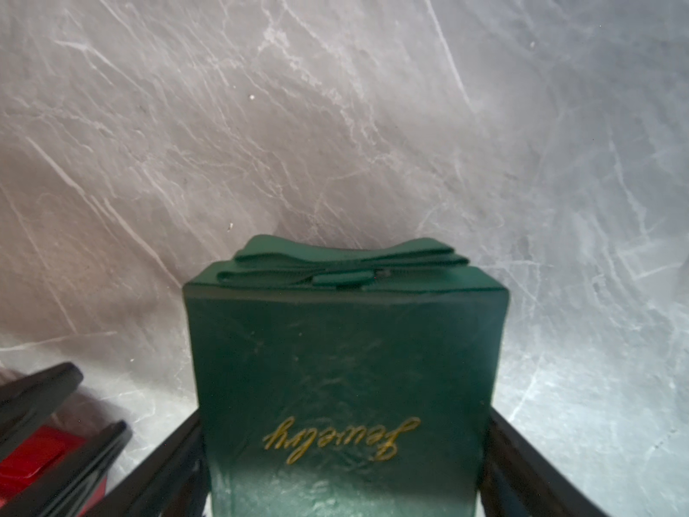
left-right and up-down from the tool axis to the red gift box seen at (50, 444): 14.2 centimeters left; 5.2 centimeters down
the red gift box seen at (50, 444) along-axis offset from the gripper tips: 2.2 centimeters
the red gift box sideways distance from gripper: 14.2 centimeters left
